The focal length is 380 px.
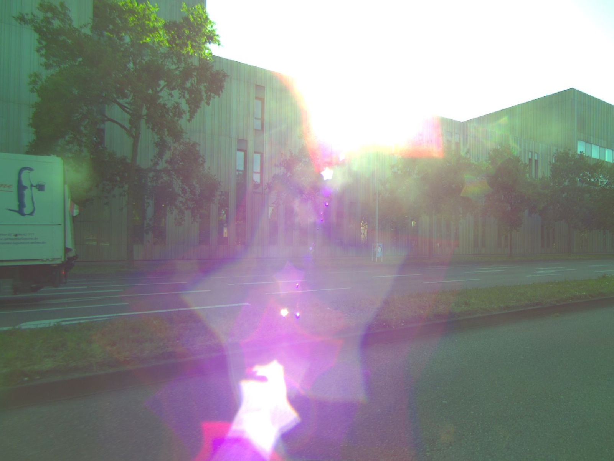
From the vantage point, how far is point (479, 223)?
42.0m

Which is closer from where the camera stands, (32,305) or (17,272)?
(32,305)

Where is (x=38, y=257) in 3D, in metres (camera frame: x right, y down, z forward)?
(-5.33, 0.52, 7.63)

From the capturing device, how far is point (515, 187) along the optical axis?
1197 inches

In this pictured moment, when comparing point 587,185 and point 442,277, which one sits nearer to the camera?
point 442,277

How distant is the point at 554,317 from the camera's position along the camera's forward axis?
22.3ft

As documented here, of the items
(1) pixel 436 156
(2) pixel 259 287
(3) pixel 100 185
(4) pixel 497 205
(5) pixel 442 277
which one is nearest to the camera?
(2) pixel 259 287

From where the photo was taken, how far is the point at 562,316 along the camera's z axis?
22.6ft

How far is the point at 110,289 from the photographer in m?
10.6

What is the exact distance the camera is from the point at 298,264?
20.5m

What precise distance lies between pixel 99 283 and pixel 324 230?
20710 millimetres

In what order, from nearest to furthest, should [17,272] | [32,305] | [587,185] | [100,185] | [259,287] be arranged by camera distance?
[32,305], [17,272], [259,287], [100,185], [587,185]

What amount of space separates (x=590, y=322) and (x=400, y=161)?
21062 mm

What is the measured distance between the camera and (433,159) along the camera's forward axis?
2489 centimetres

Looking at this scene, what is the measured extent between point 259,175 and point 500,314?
23643mm

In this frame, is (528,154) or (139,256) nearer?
(139,256)

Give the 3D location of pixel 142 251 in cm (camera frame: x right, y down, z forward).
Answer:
(-1044, 128, 2431)

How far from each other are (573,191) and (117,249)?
39943mm

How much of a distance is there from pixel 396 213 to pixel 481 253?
1397 centimetres

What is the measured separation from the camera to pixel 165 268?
17307 mm

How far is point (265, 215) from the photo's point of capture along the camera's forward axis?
28.5m

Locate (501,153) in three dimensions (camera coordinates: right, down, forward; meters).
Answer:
(17.40, -6.60, 33.38)

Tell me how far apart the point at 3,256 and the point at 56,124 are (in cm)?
808
